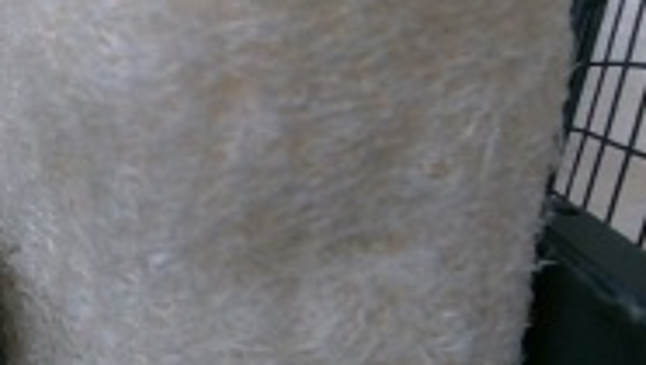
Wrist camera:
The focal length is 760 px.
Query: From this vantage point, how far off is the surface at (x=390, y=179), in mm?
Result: Roughly 66 mm.
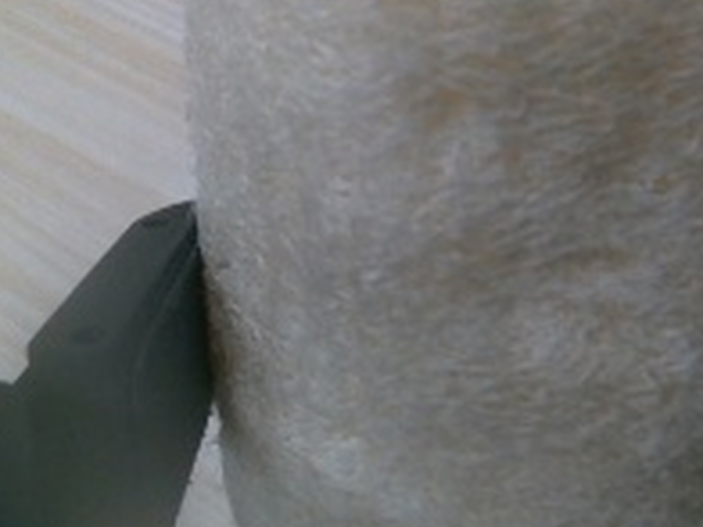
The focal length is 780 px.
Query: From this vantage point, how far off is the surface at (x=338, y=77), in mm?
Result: Roughly 61 mm.
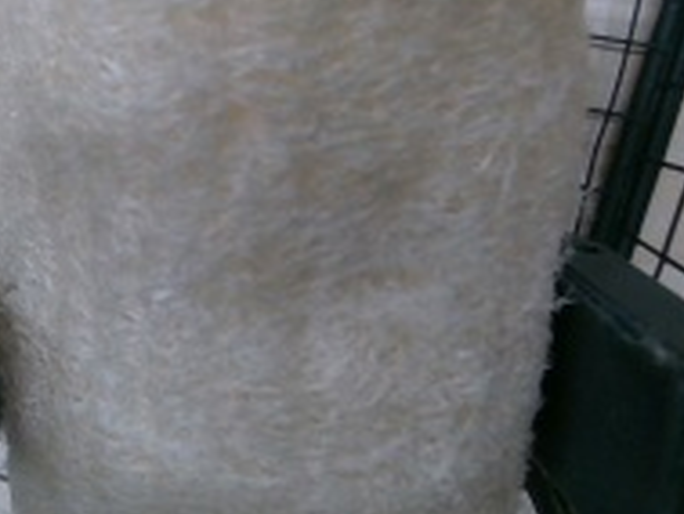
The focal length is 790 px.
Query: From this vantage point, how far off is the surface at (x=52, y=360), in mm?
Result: Roughly 68 mm.
